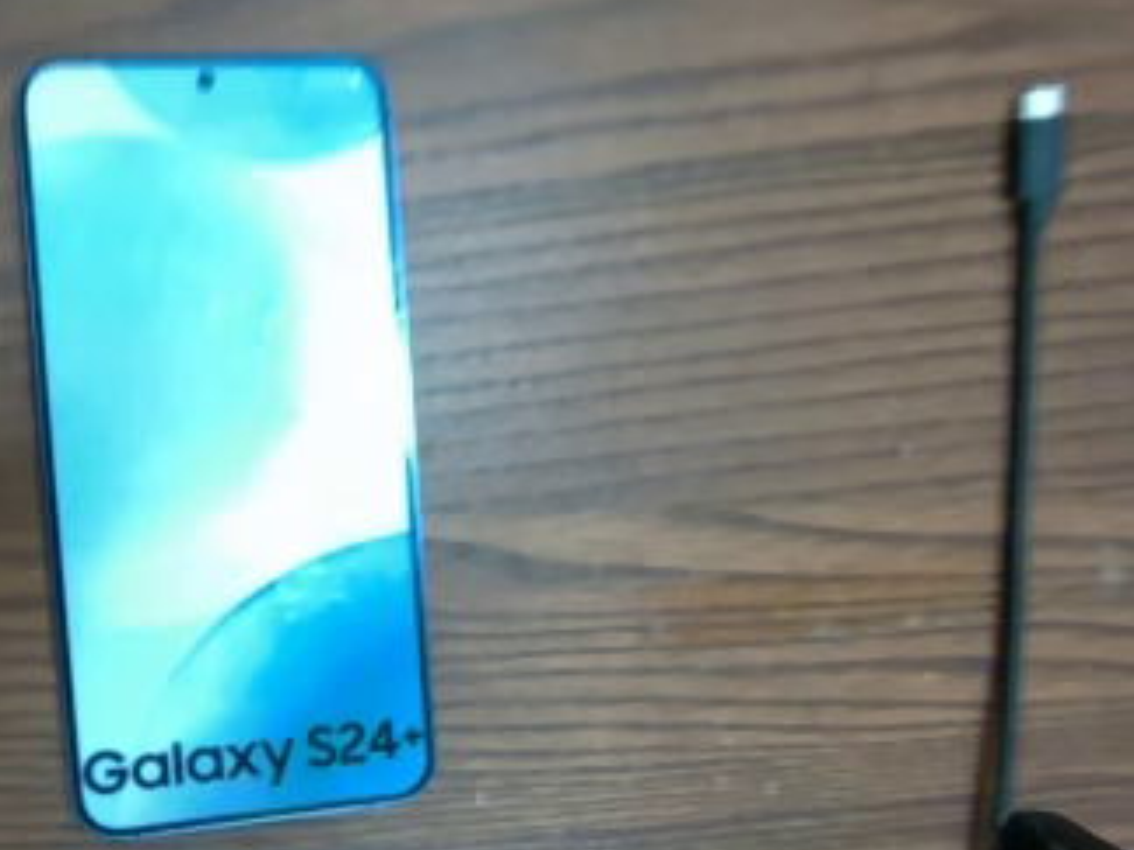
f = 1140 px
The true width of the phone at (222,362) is 7.5 cm.
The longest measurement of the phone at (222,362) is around 15.7 cm.
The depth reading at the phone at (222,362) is 23.4 cm.
